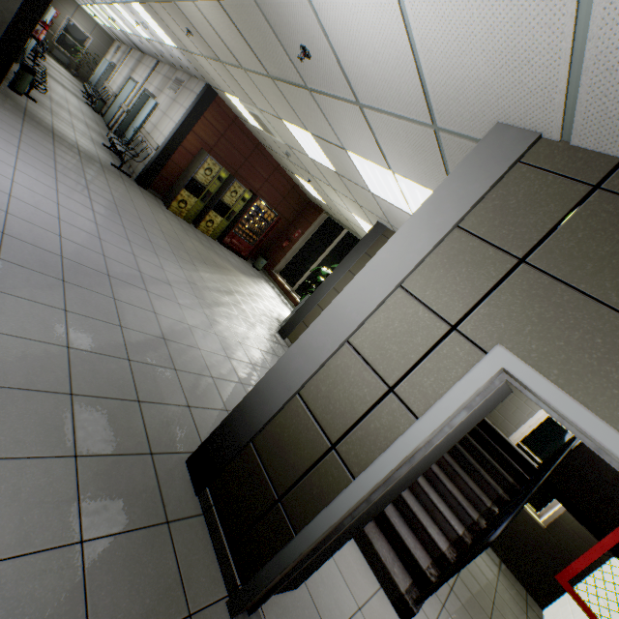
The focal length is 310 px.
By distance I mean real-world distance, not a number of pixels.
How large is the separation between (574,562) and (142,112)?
14147 mm

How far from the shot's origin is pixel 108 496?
186 centimetres

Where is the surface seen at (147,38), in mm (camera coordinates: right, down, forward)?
(-4952, -8293, 9461)

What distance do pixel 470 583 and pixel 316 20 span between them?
6.70m

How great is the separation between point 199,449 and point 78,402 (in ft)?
3.01

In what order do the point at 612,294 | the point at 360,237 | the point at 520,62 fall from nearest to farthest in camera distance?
1. the point at 612,294
2. the point at 520,62
3. the point at 360,237

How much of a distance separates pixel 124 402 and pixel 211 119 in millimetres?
8745

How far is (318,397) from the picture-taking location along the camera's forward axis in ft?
6.72

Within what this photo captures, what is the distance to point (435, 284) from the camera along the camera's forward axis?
1.88m

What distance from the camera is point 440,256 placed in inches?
75.6

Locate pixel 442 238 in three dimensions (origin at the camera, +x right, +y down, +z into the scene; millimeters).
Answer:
(827, -442, 1926)

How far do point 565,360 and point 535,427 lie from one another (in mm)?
6370

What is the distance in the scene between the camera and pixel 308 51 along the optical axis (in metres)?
3.01

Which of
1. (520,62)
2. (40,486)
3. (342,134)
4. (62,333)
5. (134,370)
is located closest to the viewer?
(520,62)

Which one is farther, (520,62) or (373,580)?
(373,580)

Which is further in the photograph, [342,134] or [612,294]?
[342,134]

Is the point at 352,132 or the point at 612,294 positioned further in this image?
the point at 352,132

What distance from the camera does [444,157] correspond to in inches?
110

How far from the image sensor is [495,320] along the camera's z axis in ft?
5.37

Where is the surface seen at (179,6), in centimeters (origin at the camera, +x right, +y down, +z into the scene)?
(-201, -468, 478)

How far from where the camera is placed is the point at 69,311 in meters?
2.84

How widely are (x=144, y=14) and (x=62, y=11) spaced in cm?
1770

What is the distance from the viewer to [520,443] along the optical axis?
20.9 ft
